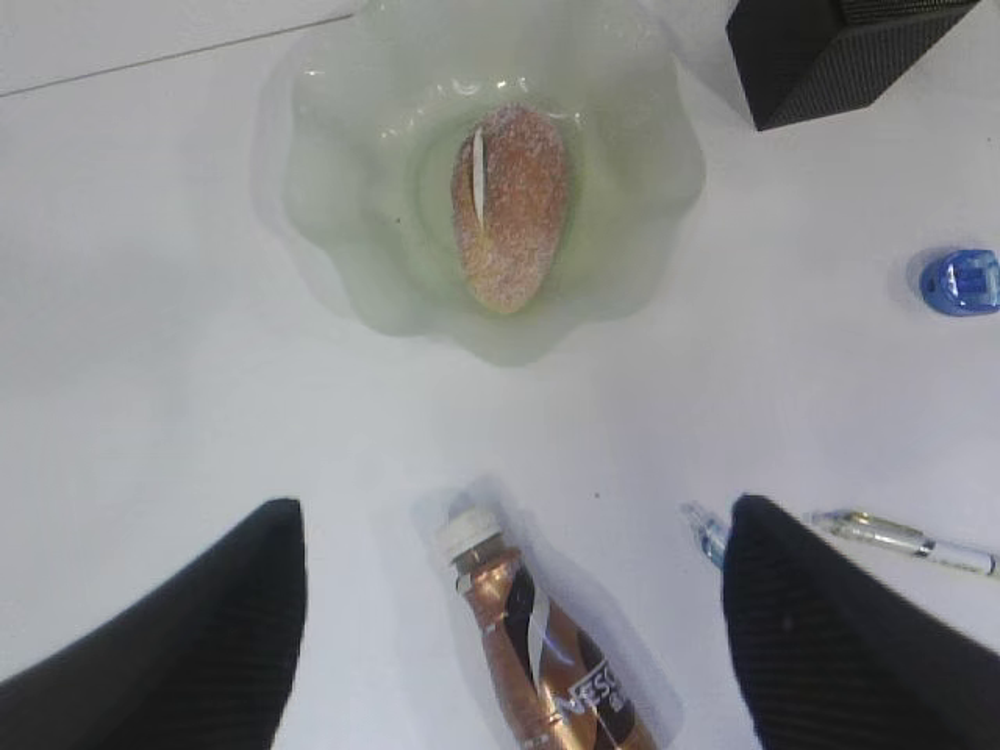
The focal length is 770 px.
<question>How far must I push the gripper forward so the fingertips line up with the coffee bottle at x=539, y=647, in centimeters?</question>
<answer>18.9</answer>
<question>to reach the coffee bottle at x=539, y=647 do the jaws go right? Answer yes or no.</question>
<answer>Yes.</answer>
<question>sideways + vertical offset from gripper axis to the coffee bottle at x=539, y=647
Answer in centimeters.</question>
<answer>1.5 right / 19.0 down</answer>
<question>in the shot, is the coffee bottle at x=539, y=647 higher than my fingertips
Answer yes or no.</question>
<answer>No.</answer>
